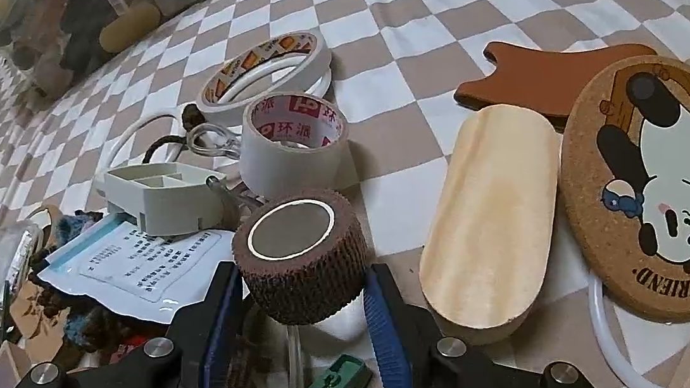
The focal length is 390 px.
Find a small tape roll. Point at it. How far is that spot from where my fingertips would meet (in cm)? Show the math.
Where the fingertips would meet: at (307, 281), depth: about 12.9 cm
Small tape roll: at (302, 248), depth: about 10.7 cm
Forward = object depth - fingertip depth = 10.7 - 12.9 = -2.2 cm
Right of the fingertips: about -0.2 cm
Down from the fingertips: about -1.6 cm
Distance = sqrt(forward^2 + right^2 + down^2) = sqrt((-2.2)^2 + (-0.2)^2 + (-1.6)^2) = 2.7 cm
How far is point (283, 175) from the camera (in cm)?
15.2
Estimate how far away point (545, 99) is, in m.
0.143
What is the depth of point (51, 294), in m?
0.150
